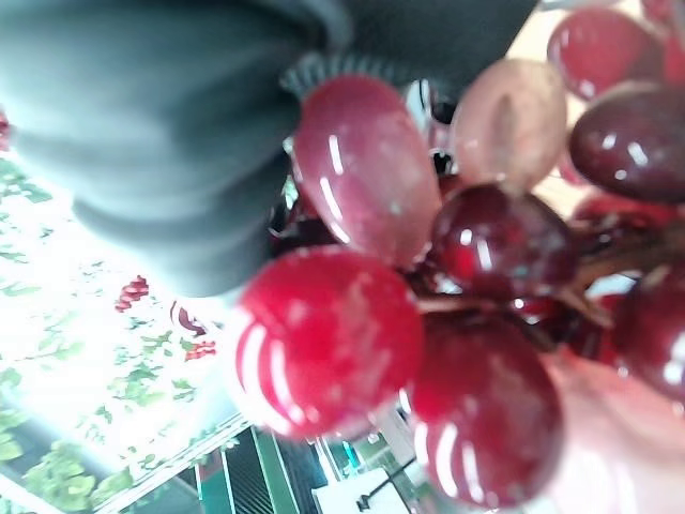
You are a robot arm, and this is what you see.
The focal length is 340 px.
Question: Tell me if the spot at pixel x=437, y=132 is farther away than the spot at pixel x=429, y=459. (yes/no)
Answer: Yes

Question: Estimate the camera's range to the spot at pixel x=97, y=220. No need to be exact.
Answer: Approximately 66 mm

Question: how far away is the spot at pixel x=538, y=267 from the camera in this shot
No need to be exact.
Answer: Approximately 69 mm

